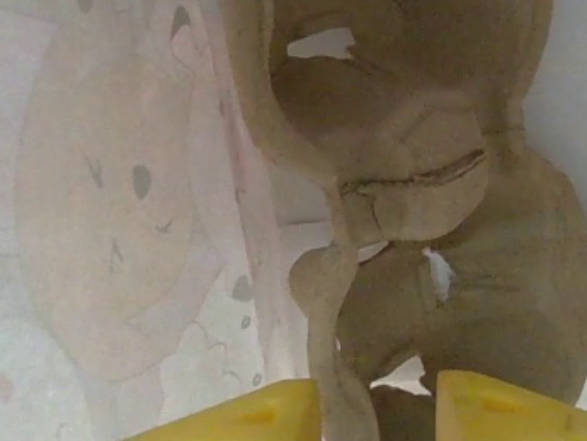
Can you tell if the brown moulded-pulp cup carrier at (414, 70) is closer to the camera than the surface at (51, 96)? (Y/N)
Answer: N.
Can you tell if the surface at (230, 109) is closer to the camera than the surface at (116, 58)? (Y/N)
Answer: N.
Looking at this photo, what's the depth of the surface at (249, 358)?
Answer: 20 cm.
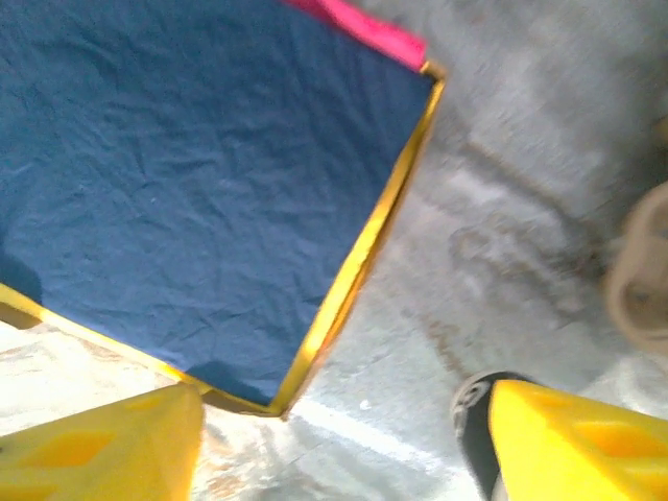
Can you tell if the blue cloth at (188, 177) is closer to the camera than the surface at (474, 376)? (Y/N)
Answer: Y.
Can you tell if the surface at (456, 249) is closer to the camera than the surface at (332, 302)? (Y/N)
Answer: N.
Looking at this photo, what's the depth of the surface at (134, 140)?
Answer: 20 cm.
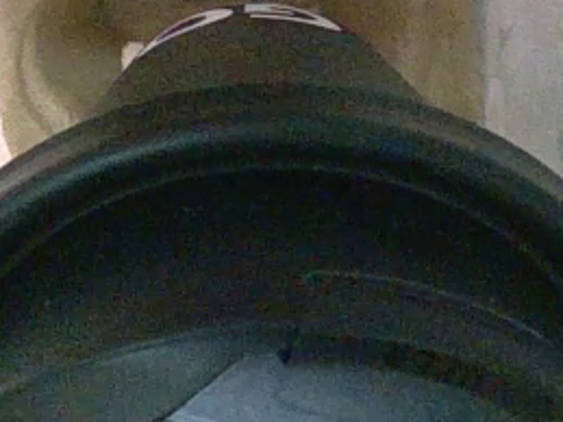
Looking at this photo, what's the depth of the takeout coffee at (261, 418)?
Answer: 7 cm.
